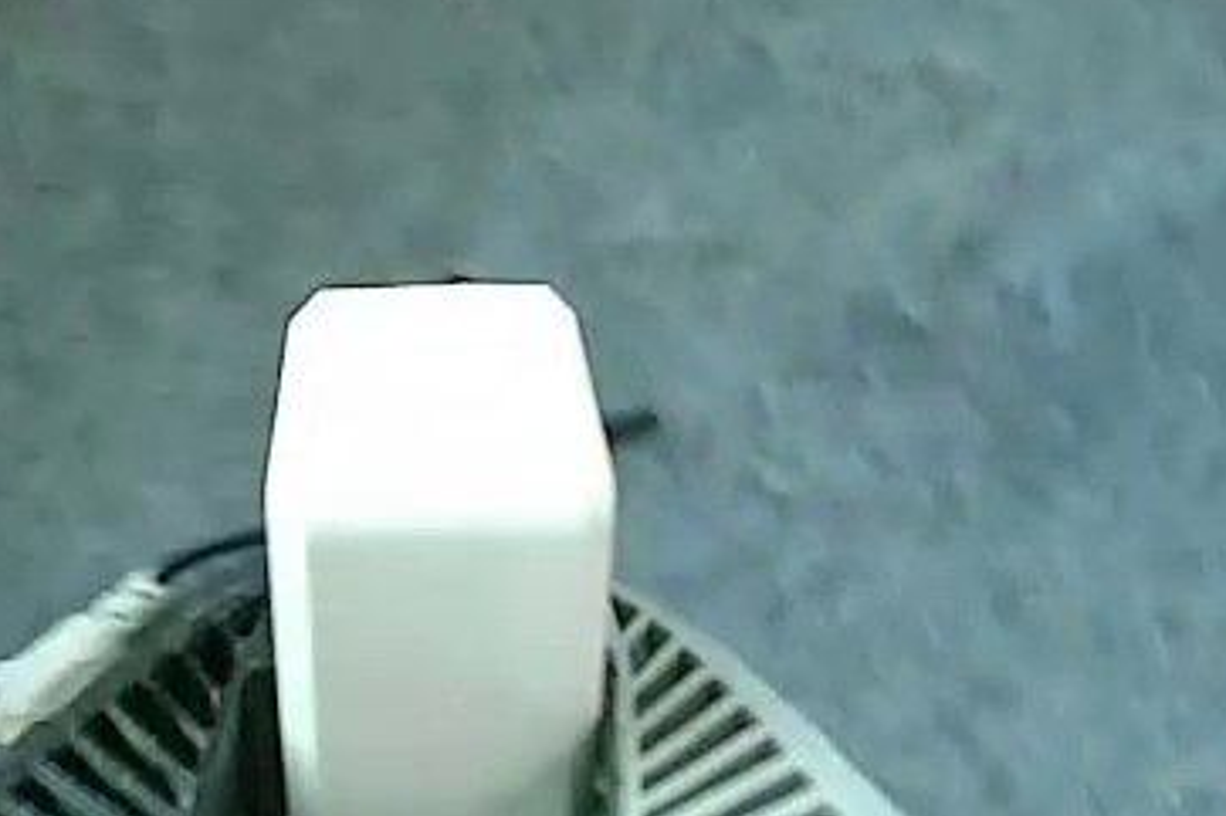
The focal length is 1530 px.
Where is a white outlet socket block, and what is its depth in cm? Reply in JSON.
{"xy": [438, 614], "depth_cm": 10.8}
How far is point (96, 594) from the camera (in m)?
0.335
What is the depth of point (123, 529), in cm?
33.5
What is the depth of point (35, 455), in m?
0.342
